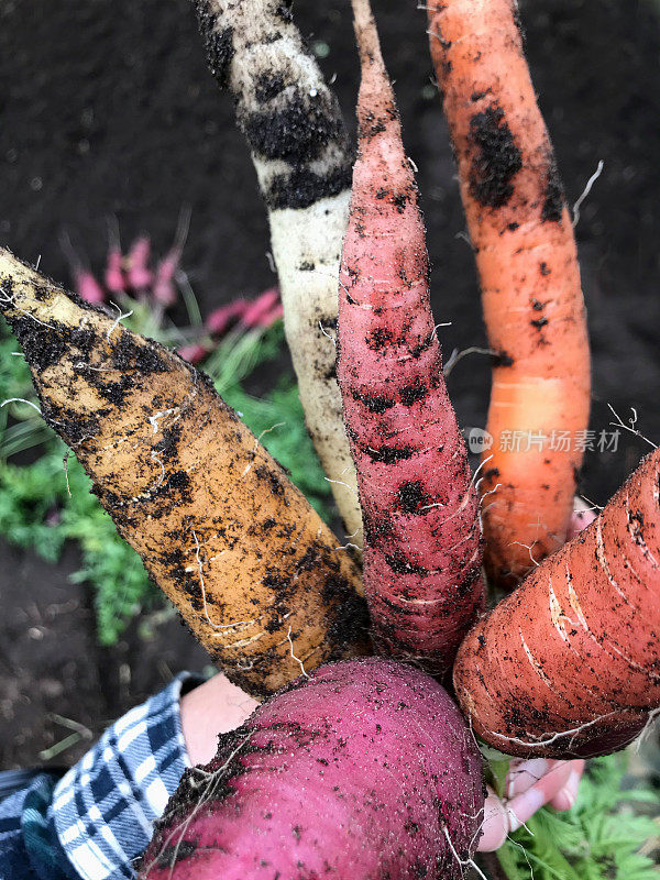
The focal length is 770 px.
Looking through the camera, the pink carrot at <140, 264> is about 28 inches away.
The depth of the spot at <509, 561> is 15 inches.
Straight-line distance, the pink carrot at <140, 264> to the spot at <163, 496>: 17 inches.
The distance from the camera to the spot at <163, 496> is 13 inches.
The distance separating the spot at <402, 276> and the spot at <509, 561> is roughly 7 inches.
